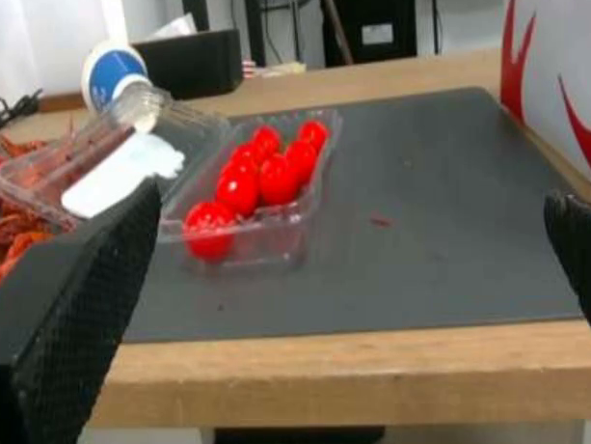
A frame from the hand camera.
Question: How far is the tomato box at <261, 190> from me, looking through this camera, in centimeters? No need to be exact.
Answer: Roughly 35 cm

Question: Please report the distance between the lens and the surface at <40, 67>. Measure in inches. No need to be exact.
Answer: Roughly 35 in

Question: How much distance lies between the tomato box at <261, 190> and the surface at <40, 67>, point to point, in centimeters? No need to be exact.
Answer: Roughly 72 cm

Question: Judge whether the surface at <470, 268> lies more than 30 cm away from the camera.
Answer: No

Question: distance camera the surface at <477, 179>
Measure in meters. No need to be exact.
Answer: Roughly 0.35 m

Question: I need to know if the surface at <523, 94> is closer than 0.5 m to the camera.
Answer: Yes

